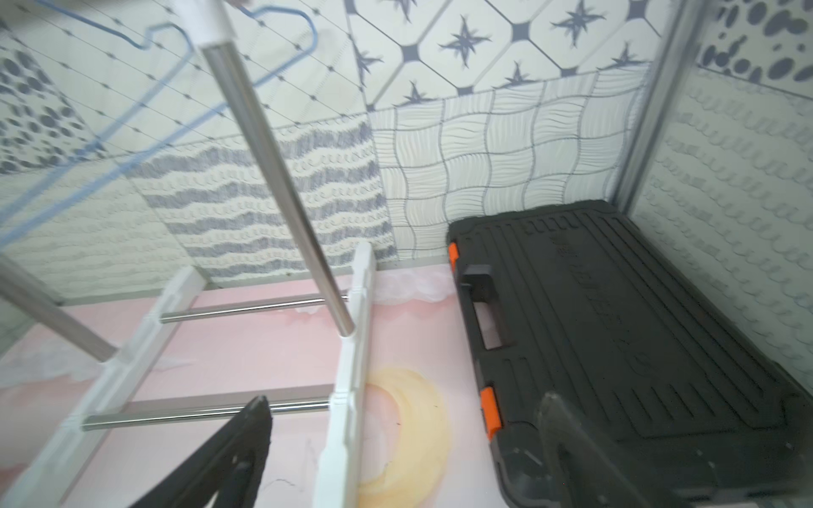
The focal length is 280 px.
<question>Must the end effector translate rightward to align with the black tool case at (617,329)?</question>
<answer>yes</answer>
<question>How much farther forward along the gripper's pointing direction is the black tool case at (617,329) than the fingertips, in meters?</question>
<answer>0.19</answer>
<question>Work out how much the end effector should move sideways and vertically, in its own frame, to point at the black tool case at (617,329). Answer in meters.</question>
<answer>right by 0.24, down by 0.13</answer>
